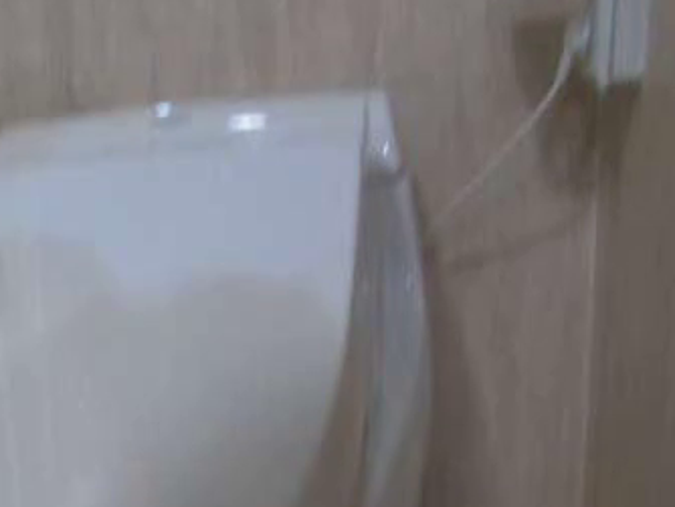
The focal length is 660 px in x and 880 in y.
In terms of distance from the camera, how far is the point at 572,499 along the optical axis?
33.55 inches

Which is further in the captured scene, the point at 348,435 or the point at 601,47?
the point at 601,47

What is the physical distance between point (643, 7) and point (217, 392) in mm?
547

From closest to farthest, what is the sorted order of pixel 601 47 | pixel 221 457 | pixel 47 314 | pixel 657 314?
pixel 221 457 < pixel 47 314 < pixel 657 314 < pixel 601 47

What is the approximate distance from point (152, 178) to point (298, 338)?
0.197m

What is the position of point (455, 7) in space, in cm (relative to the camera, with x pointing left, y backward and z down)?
(-14.2, -80.1, -21.9)

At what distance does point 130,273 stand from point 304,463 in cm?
20.4

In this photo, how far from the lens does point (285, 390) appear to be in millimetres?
393

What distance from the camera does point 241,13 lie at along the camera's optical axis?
849 millimetres

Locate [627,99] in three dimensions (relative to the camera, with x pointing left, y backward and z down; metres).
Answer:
(-0.331, -0.746, -0.130)

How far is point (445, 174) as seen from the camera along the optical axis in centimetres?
84.2

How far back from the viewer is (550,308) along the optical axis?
827 millimetres

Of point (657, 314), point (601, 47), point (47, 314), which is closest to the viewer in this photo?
point (47, 314)

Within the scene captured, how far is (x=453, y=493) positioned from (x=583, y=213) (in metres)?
0.329

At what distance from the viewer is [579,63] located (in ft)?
2.528

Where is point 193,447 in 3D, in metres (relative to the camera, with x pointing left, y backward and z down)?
(0.081, -0.363, 0.082)

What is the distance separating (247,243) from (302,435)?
0.527 ft

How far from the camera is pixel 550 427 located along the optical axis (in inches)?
33.16

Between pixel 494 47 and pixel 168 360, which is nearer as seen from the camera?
pixel 168 360

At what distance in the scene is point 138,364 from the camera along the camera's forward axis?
42.0 centimetres

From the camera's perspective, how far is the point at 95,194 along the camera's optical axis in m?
0.549

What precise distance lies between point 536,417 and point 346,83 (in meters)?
0.406
